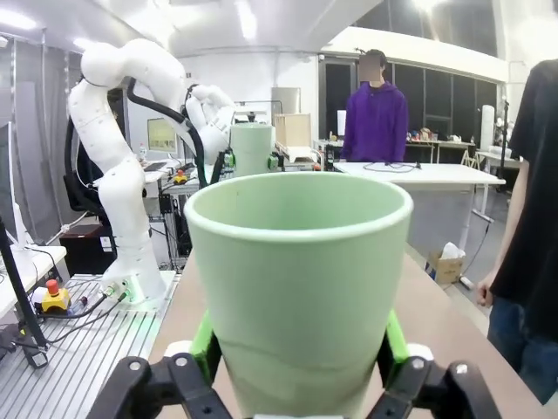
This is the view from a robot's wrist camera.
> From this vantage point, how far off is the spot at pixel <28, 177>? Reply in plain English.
It's 264.1 cm away.
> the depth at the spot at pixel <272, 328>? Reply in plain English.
It's 8.0 cm away.
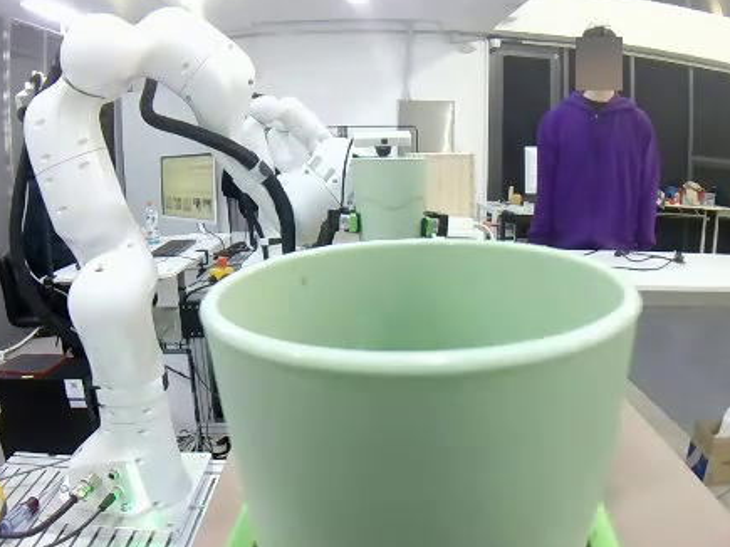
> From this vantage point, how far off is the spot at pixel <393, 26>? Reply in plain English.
It's 572.3 cm away.
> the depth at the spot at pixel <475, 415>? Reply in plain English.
It's 7.2 cm away.
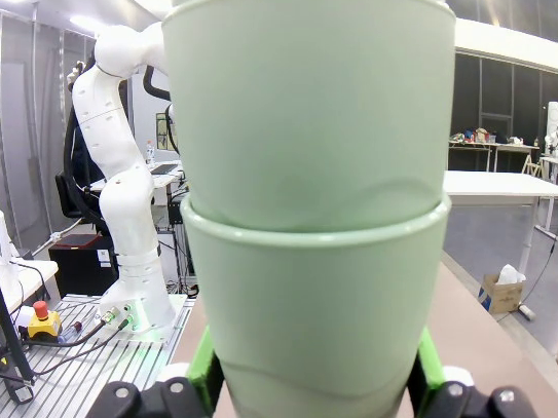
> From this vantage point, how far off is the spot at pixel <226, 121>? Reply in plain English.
It's 6.4 cm away.
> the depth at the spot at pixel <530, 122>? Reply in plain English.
It's 582.2 cm away.
